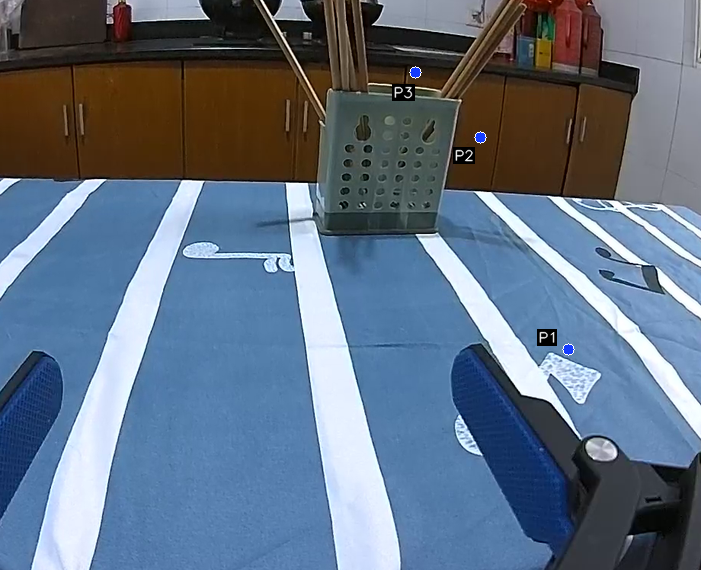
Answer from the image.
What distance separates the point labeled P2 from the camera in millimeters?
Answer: 1716 mm.
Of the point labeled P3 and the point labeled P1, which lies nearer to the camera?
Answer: The point labeled P1.
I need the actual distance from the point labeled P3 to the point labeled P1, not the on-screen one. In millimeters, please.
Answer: 1442 mm.
